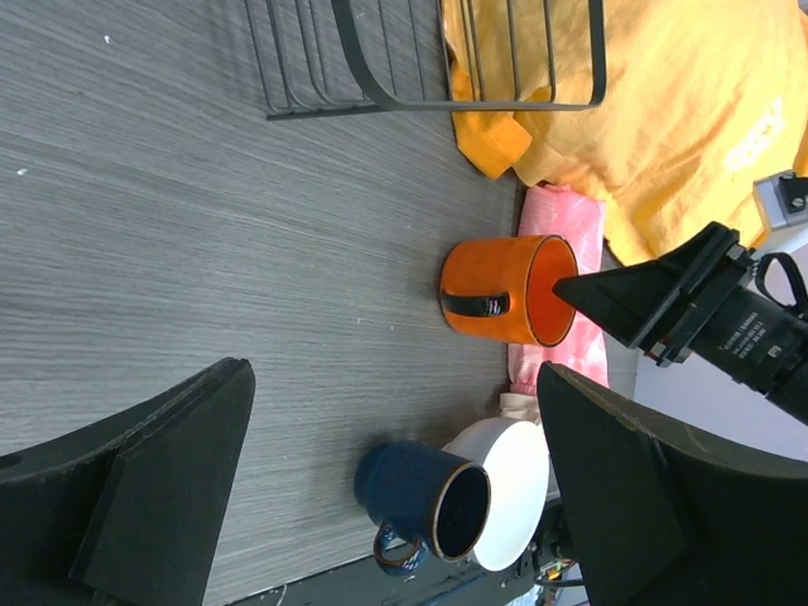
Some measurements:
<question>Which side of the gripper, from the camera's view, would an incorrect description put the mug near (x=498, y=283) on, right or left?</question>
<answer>left</answer>
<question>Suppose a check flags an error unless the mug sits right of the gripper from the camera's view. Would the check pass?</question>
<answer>yes</answer>
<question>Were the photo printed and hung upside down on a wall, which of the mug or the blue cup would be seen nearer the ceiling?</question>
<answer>the blue cup</answer>
